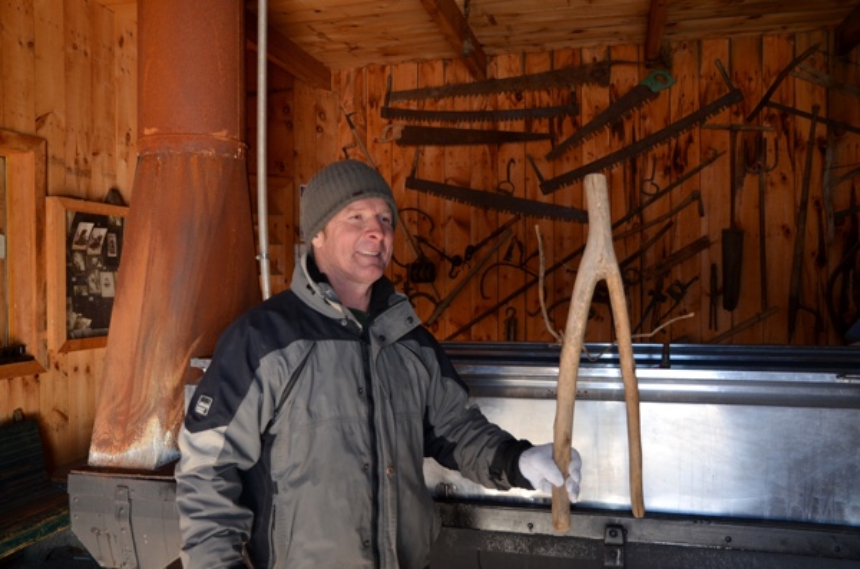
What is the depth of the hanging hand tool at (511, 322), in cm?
459.8
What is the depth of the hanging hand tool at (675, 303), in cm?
430.1
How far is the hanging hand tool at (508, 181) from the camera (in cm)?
466.0
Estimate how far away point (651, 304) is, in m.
4.34
